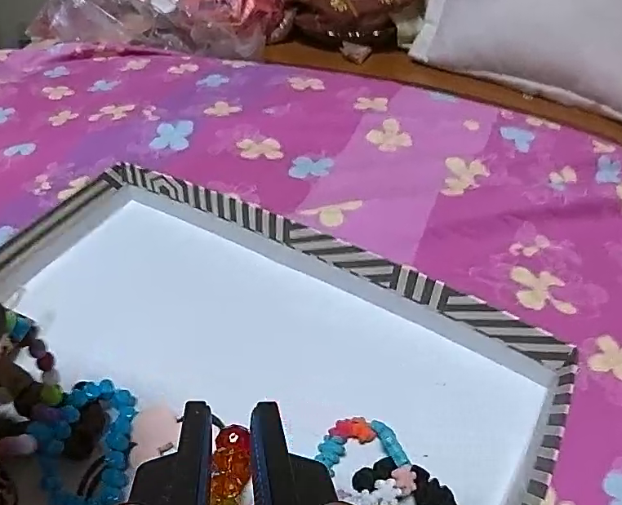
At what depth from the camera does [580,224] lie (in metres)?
0.371

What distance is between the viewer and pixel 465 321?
26.5cm

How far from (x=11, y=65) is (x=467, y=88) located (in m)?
0.667

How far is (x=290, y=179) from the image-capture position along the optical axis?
406mm

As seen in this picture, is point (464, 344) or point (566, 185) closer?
point (464, 344)

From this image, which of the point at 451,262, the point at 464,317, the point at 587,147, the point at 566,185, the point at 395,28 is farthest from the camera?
the point at 395,28

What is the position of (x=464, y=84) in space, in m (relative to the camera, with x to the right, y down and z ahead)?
(0.231, -0.244, 0.685)

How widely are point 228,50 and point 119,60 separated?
0.517 ft

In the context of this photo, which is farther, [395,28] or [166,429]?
[395,28]

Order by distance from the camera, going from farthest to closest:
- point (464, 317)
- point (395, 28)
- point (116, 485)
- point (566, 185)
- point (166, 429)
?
point (395, 28) → point (566, 185) → point (464, 317) → point (166, 429) → point (116, 485)

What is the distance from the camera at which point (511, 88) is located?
68.5 cm

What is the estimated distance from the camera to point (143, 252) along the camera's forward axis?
328 mm

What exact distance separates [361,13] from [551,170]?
415mm

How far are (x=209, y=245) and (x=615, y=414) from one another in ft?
0.920

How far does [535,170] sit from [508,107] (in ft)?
0.895

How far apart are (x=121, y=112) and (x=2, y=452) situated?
1.360ft

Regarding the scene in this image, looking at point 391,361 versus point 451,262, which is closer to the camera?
point 391,361

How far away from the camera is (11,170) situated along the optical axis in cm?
42.6

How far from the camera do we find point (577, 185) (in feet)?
1.209

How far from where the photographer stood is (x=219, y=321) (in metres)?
0.286

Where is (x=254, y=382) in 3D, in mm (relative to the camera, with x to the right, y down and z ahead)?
(-29, 68, 255)

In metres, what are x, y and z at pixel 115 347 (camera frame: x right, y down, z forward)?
(-0.110, 0.054, 0.268)

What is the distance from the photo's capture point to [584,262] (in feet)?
1.121
